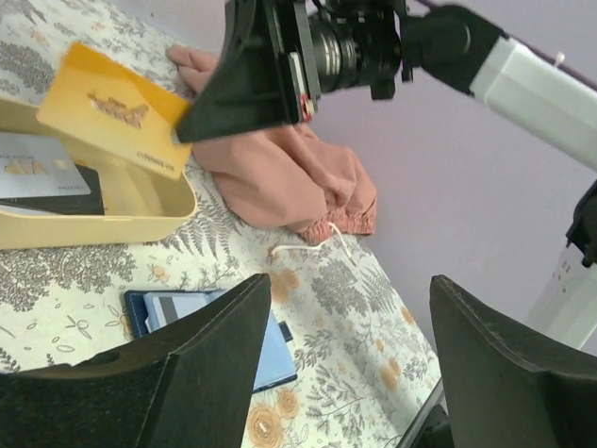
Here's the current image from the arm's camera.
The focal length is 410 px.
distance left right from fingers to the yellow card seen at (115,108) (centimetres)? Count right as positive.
-15.0
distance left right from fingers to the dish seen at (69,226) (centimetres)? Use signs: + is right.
-18.9
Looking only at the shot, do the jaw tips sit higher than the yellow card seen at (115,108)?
No
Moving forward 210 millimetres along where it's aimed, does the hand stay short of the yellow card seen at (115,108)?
No
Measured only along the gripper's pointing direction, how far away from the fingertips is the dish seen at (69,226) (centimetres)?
9.2
